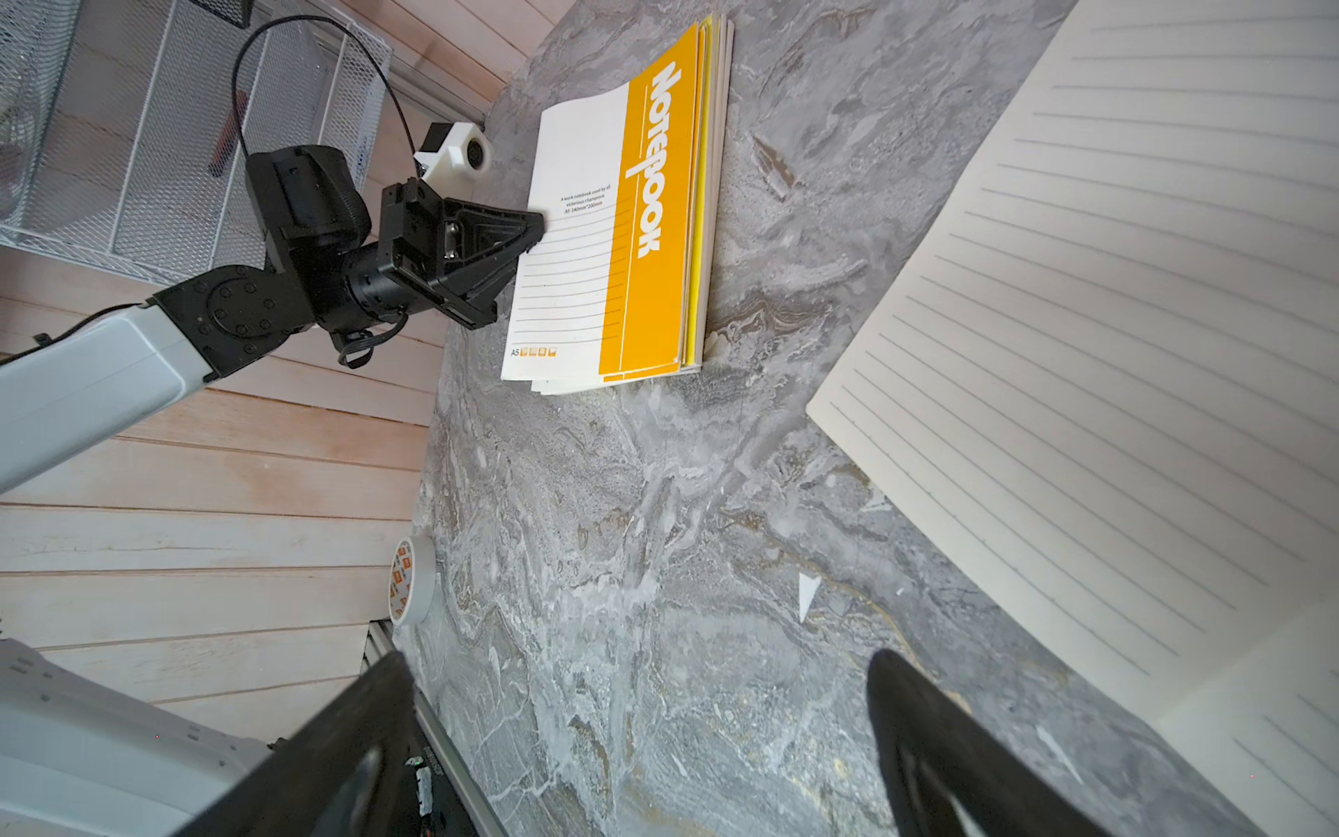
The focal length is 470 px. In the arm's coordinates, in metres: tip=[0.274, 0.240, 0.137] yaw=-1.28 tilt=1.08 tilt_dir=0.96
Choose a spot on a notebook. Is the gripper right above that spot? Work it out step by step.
Notebook: pixel (615, 217)
Going straight down, the gripper lands at: (903, 631)
Gap right in the picture ~ -0.132 m
Gap up in the picture ~ 0.228 m
Picture right, in the arm's axes = (cos(yaw), sin(yaw)) = (cos(-1.28), sin(-1.28)) = (0.287, -0.958)
Picture up, in the arm's axes = (-sin(yaw), cos(yaw)) = (0.958, 0.287)
Move = gap right * picture right + gap up * picture up = -0.132 * (0.287, -0.958) + 0.228 * (0.958, 0.287) = (0.181, 0.192) m
New position = tip + move = (0.274, 0.240) + (0.181, 0.192) = (0.455, 0.432) m
Distance to move = sqrt(0.181**2 + 0.192**2) = 0.264 m
Lined up (within 0.02 m)? 0.264 >= 0.02, so no
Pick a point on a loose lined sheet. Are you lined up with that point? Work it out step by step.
Loose lined sheet: pixel (1124, 326)
Going straight down, the gripper lands at: (903, 631)
Gap right in the picture ~ 0.077 m
Gap up in the picture ~ 0.088 m
Picture right, in the arm's axes = (cos(yaw), sin(yaw)) = (cos(-1.28), sin(-1.28)) = (0.287, -0.958)
Picture up, in the arm's axes = (-sin(yaw), cos(yaw)) = (0.958, 0.287)
Move = gap right * picture right + gap up * picture up = 0.077 * (0.287, -0.958) + 0.088 * (0.958, 0.287) = (0.106, -0.049) m
New position = tip + move = (0.274, 0.240) + (0.106, -0.049) = (0.380, 0.191) m
Distance to move = sqrt(0.106**2 + (-0.049)**2) = 0.117 m
Lined up (within 0.02 m)? 0.117 >= 0.02, so no
